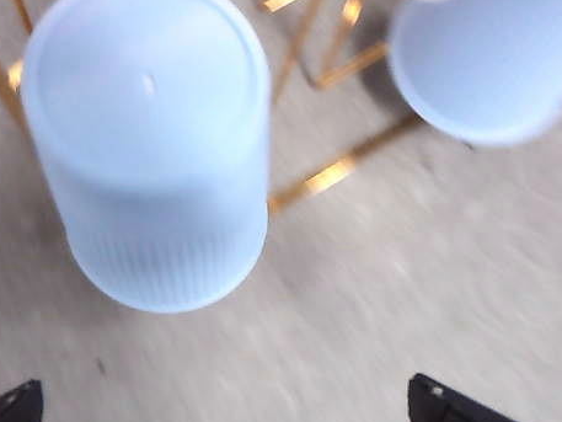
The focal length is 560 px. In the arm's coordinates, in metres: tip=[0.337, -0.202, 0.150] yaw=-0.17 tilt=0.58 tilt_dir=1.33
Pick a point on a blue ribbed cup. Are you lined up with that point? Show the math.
Blue ribbed cup: pixel (145, 85)
Where the gripper would land: (214, 400)
Gap right in the image ~ -0.019 m
Gap up in the image ~ 0.072 m
Image right, in the arm's axes = (cos(yaw), sin(yaw)) = (cos(-0.17), sin(-0.17)) = (0.986, -0.169)
Image up, in the arm's axes = (-sin(yaw), cos(yaw)) = (0.169, 0.986)
Move = gap right * image right + gap up * image up = -0.019 * (0.986, -0.169) + 0.072 * (0.169, 0.986) = (-0.007, 0.074) m
Goal = tip + move = (0.337, -0.202) + (-0.007, 0.074) = (0.330, -0.128) m
Distance to move = sqrt((-0.007)**2 + 0.074**2) = 0.074 m
Lined up (within 0.02 m)? 0.074 >= 0.02, so no
